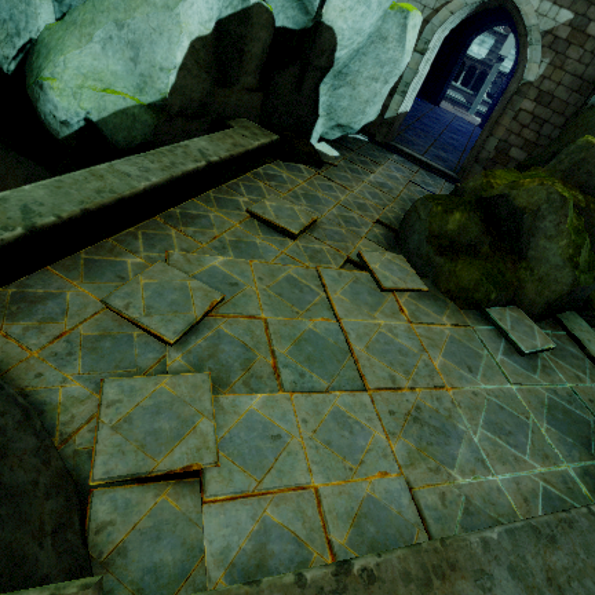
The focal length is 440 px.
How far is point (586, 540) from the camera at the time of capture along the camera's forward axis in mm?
4219

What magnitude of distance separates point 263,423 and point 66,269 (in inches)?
120

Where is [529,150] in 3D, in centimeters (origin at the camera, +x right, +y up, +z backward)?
(696, 440, -1219)

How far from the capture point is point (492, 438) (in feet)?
18.7

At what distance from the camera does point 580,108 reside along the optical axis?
11060 millimetres

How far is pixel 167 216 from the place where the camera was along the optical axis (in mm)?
7076

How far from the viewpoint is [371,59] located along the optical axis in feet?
33.6

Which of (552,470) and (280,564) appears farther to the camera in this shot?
(552,470)

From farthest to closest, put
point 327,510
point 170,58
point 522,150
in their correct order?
point 522,150 → point 170,58 → point 327,510

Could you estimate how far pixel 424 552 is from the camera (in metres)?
3.66

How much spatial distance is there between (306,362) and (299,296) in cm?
128

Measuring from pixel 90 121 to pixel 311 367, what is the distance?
6.37 meters

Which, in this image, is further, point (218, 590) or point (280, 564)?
point (280, 564)

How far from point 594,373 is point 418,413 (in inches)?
170

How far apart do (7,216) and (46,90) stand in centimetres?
462

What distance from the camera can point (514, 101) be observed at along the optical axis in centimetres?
1166

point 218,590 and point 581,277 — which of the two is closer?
point 218,590

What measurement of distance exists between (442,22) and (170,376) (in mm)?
12160

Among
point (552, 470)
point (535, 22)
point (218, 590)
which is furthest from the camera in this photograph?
point (535, 22)

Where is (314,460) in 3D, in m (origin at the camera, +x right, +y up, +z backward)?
(0.20, -1.63, -4.71)

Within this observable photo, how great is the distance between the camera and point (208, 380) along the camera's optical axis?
16.2 ft

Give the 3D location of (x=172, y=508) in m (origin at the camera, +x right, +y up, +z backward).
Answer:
(-1.01, -1.73, -4.02)

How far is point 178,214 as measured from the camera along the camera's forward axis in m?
7.23
